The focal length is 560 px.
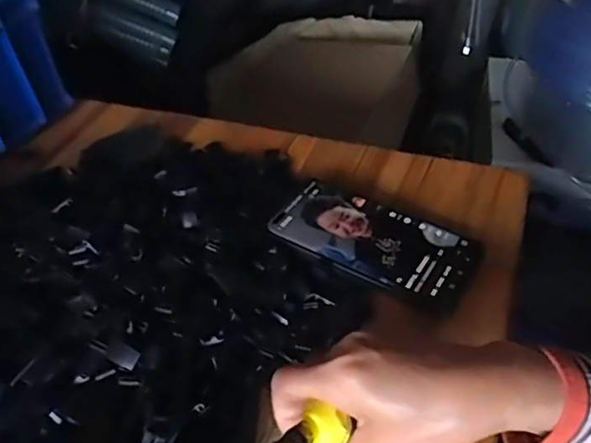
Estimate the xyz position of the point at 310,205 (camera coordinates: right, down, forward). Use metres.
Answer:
(0.014, -0.013, 0.468)

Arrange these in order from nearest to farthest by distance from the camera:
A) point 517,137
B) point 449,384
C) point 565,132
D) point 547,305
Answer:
point 449,384
point 547,305
point 565,132
point 517,137

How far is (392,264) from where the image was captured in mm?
414

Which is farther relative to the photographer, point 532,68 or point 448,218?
point 532,68

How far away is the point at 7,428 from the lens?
1.056ft

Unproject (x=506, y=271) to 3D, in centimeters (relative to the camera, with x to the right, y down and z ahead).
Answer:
(16.0, 3.8, 40.5)

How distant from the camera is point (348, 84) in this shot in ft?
3.344

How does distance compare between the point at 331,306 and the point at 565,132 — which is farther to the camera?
the point at 565,132

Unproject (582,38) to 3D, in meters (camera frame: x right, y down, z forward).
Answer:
(0.413, -0.264, 0.766)

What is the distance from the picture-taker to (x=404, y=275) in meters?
0.405

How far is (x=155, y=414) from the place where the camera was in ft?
1.074

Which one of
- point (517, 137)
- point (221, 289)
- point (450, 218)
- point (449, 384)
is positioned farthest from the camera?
point (517, 137)

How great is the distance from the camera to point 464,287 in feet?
1.291

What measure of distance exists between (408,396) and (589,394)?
92 millimetres

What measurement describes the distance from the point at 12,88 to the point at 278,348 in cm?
38.2

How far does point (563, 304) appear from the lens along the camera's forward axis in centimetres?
59.7

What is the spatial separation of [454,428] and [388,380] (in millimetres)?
39

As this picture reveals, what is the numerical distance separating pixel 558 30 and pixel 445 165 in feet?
1.535

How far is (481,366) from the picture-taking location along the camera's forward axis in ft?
0.872

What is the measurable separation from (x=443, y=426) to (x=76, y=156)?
429mm

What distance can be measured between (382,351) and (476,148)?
3.026 feet

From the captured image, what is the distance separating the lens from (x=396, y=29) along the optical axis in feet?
3.842
